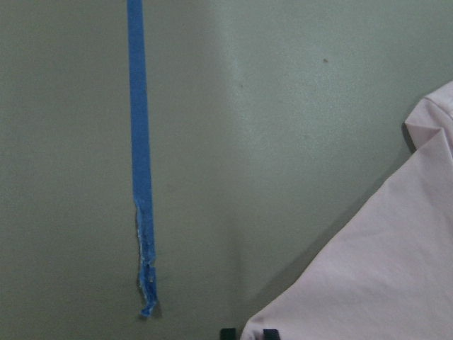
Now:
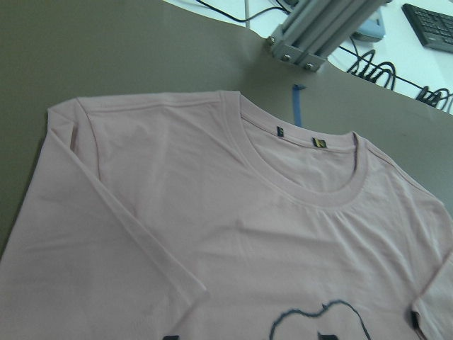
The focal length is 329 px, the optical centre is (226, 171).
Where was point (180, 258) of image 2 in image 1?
out of view
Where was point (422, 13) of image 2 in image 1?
out of view
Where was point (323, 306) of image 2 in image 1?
out of view
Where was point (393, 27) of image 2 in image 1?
out of view
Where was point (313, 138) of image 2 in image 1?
out of view
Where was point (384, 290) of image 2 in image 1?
out of view
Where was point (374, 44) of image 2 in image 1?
out of view
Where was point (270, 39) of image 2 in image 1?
out of view
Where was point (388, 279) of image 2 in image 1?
out of view
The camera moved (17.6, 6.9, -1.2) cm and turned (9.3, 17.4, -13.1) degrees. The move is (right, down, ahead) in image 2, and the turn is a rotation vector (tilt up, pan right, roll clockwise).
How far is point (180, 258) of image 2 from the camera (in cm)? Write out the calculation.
In image 1: out of view, so can't triangulate
Depth ≈ 24.4 cm
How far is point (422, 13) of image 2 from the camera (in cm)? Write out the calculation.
In image 1: out of view, so can't triangulate
Depth ≈ 93.3 cm
